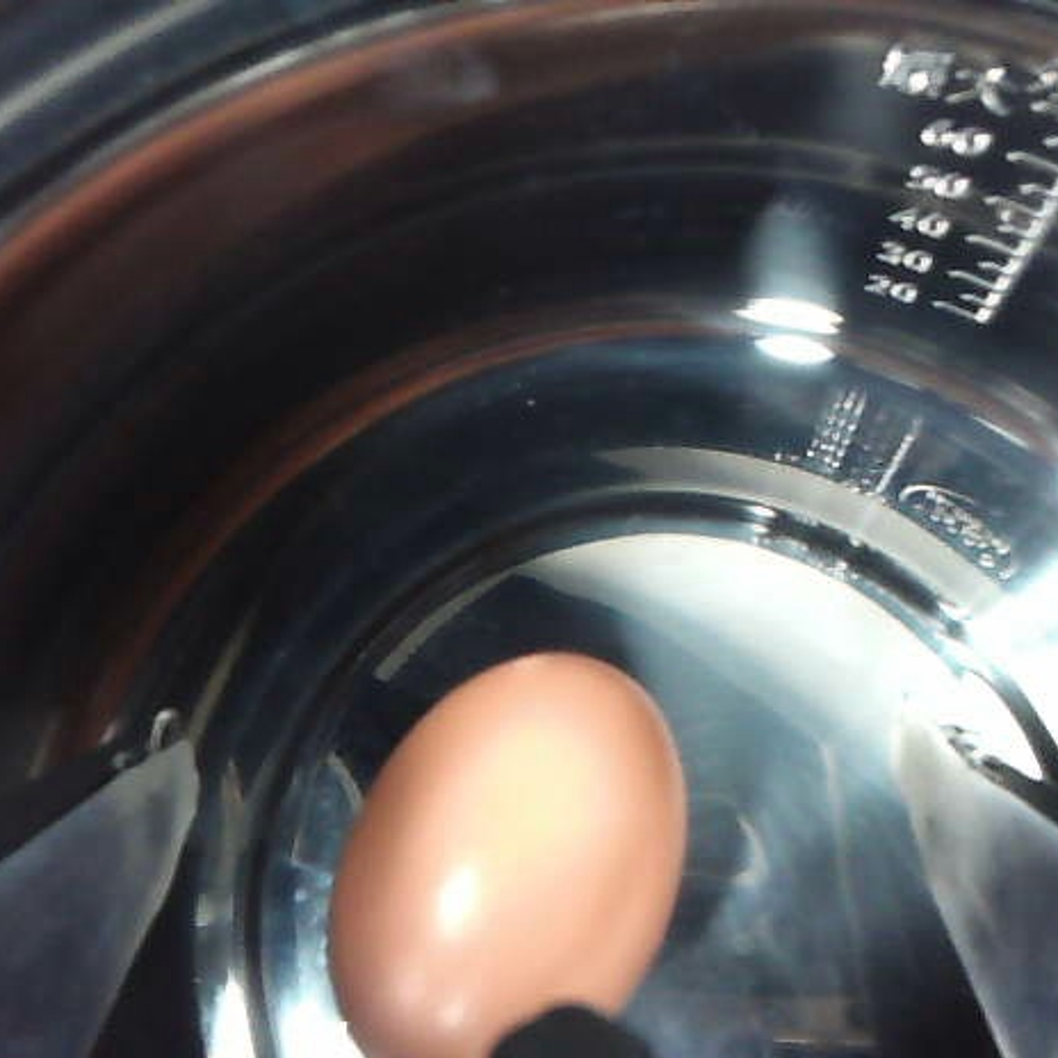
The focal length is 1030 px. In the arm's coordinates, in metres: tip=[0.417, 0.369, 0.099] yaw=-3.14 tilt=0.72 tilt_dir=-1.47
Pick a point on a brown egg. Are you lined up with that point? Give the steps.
Brown egg: at (509, 867)
Spot straight below the gripper: (553, 742)
Offset right in the picture ≈ -0.004 m
Offset up in the picture ≈ -0.016 m
Picture right, in the arm's axes = (cos(yaw), sin(yaw)) = (cos(-3.14), sin(-3.14)) = (-1.000, -0.002)
Picture up, in the arm's axes = (-sin(yaw), cos(yaw)) = (0.002, -1.000)
Move = offset right × picture right + offset up × picture up = -0.004 × (-1.000, -0.002) + (-0.016) × (0.002, -1.000) = (0.004, 0.016) m
Target = tip + move = (0.417, 0.369) + (0.004, 0.016) = (0.421, 0.385) m
Distance to move = √(0.004² + 0.016²) = 0.016 m
Lined up (within 0.02 m)? 0.016 < 0.02, so yes
